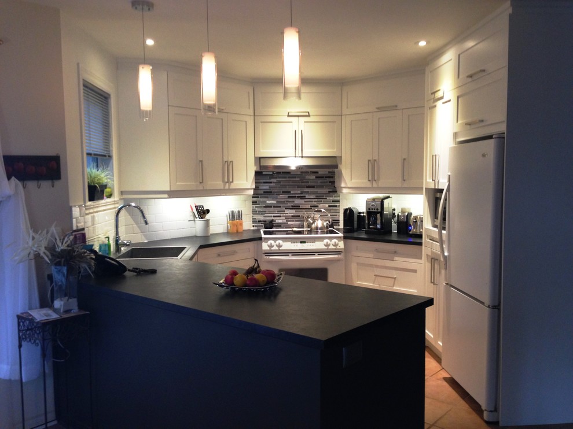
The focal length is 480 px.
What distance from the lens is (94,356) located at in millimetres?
2699

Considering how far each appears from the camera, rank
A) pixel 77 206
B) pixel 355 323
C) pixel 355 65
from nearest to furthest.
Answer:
pixel 355 323
pixel 77 206
pixel 355 65

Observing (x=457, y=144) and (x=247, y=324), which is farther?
(x=457, y=144)

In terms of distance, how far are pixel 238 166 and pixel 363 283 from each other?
1.73m

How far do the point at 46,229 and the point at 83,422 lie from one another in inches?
45.6

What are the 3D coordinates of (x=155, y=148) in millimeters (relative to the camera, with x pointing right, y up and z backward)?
(-1164, 591, -4246)

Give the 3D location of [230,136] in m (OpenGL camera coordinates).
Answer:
(-0.56, 0.79, -4.77)

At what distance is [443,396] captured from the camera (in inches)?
132

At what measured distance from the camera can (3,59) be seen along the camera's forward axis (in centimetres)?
274

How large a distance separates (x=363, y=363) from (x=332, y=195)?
368 cm

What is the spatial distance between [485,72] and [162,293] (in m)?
2.41

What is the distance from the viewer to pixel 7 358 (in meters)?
2.75

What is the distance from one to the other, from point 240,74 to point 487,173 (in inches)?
107

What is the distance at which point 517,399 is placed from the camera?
2.93 m

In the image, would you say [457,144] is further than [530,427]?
Yes

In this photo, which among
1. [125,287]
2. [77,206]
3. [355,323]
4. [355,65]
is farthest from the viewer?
[355,65]

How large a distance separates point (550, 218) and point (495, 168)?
17.5 inches

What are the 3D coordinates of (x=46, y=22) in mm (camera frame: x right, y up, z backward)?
(-1448, 1161, -2873)

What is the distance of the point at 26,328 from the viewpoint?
2.56 m

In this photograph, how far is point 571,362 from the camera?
2906mm

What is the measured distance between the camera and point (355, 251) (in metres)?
4.82

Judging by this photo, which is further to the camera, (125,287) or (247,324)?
(125,287)

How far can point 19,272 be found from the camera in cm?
271
